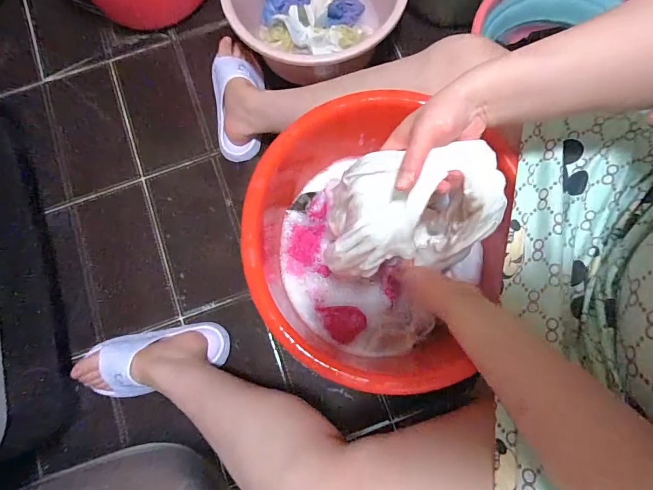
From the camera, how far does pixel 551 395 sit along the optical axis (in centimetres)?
31.9

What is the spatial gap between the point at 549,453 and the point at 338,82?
1.868 ft

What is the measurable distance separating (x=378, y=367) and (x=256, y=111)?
1.656 feet

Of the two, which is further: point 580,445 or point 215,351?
point 215,351

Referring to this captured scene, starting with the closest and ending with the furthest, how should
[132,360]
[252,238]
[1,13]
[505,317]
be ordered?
1. [505,317]
2. [252,238]
3. [132,360]
4. [1,13]

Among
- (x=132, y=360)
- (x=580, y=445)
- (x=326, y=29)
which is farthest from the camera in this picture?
(x=326, y=29)

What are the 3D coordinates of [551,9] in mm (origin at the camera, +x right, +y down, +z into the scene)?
(457, -478, 757)

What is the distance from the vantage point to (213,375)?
55.8cm

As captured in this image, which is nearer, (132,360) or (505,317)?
(505,317)

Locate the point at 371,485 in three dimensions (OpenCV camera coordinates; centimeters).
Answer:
(4.3, 22.8, 35.6)

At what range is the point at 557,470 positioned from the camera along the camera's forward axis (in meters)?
0.282

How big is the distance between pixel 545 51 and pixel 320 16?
1.979 ft

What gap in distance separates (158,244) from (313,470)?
536mm

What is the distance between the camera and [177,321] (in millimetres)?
700

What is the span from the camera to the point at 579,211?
424 mm

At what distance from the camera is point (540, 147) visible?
1.417 ft

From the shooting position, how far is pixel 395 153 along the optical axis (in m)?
0.353

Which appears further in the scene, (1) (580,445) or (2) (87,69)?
(2) (87,69)

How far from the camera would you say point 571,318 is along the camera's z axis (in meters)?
0.411

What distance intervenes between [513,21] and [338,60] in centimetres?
39.7

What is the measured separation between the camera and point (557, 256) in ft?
1.294

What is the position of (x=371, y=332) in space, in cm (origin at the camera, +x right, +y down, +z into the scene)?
(6.4, 12.6, 53.9)

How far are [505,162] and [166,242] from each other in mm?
609
